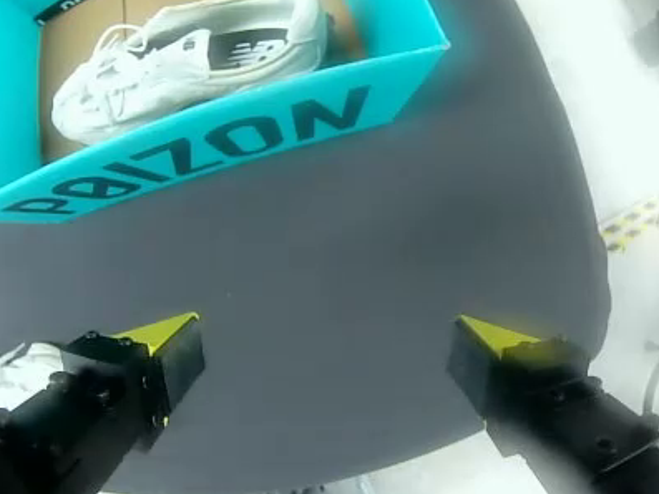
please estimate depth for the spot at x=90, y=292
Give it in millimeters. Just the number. 327
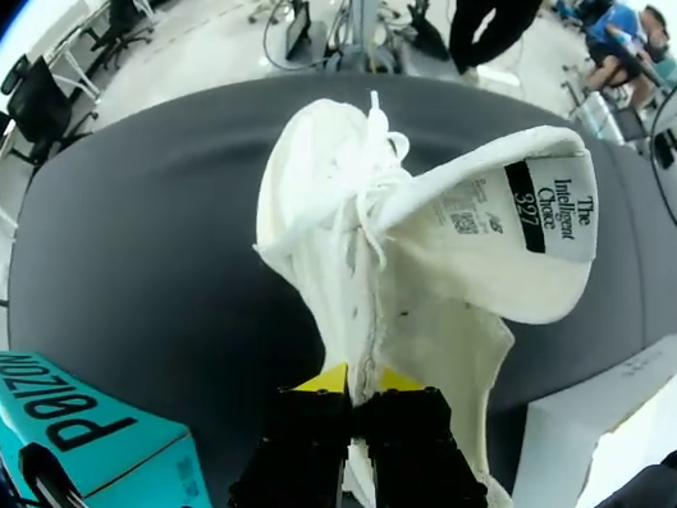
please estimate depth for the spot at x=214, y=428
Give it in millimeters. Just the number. 189
